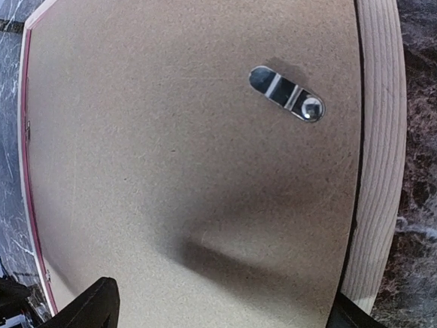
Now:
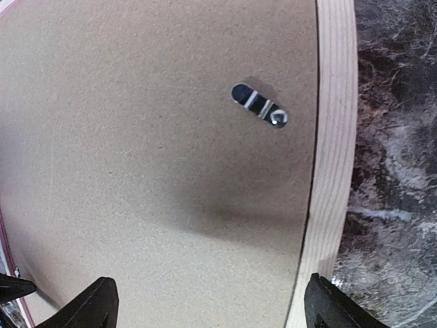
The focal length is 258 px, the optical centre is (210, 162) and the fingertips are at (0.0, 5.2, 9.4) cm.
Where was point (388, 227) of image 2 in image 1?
out of view
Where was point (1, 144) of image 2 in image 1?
[35, 148]
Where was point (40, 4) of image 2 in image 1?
[67, 8]
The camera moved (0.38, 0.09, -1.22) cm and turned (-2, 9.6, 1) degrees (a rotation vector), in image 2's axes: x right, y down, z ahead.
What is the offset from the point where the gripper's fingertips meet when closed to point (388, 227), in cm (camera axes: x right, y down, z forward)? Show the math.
Match in image 1: out of view, so can't triangulate
Depth ≈ 9.8 cm
Right of the camera ≈ 8.3 cm
Down from the camera ≈ 3.0 cm
Offset = (right, down, depth) - fingertips = (8.3, 3.0, 9.8) - (0.0, 5.2, 9.4) = (8.3, -2.2, 0.4) cm
Between the fingers? no
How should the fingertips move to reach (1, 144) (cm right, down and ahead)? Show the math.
Match in image 1: (35, 148)
Lens distortion: too large to triangulate
Depth ≈ 19.9 cm
Right of the camera ≈ -20.9 cm
Down from the camera ≈ -1.9 cm
Offset = (right, down, depth) - fingertips = (-20.9, -1.9, 19.9) - (0.0, 5.2, 9.4) = (-20.9, -7.1, 10.5) cm
Between the fingers? no
